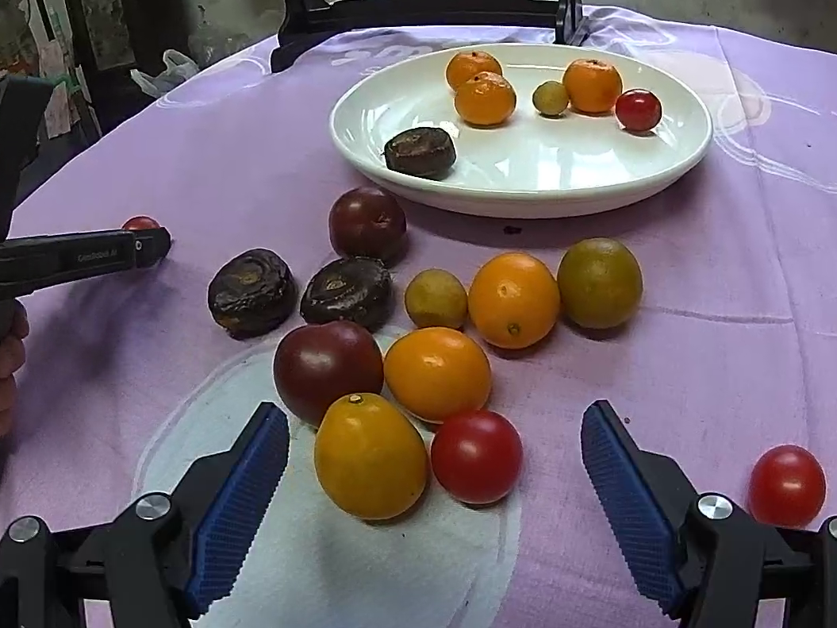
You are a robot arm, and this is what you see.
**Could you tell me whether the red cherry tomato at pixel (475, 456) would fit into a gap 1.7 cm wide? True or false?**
false

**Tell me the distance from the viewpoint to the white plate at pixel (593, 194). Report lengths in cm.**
21.3

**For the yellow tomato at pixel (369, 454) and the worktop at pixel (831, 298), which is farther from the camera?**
worktop

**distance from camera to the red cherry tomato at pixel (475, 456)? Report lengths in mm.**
143

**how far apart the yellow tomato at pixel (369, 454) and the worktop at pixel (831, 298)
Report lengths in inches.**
9.0

